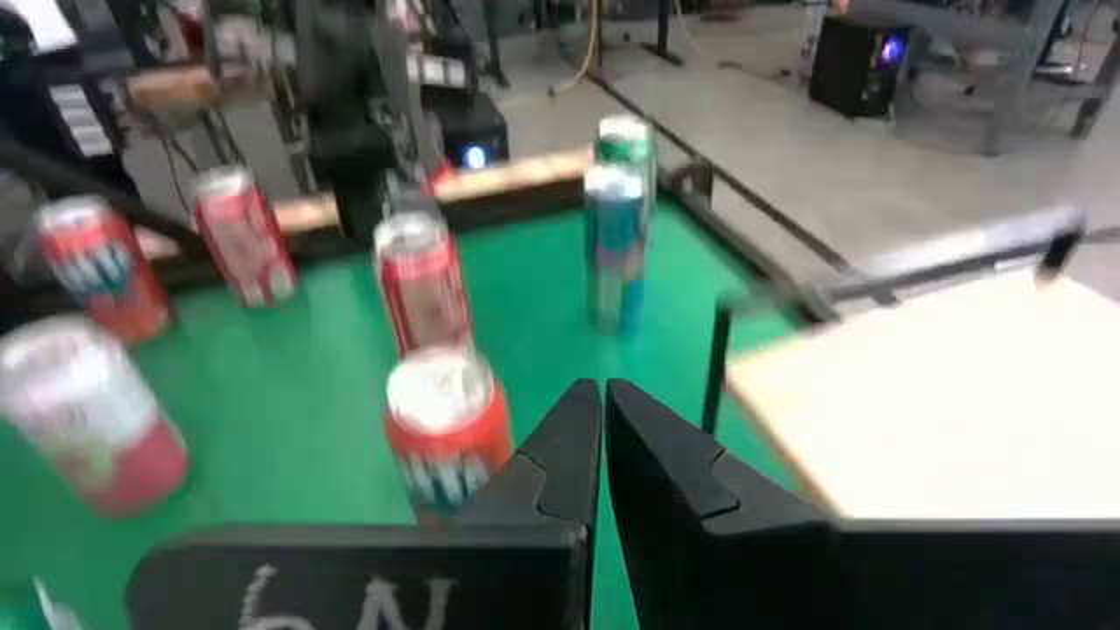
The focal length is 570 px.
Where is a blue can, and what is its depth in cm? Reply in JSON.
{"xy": [616, 230], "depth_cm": 45.0}
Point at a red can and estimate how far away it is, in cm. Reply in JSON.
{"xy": [417, 263], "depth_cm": 40.3}
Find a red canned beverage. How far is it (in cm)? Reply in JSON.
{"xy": [238, 226], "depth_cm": 51.4}
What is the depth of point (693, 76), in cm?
393.6
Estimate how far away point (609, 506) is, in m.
0.370
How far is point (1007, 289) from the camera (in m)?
0.286
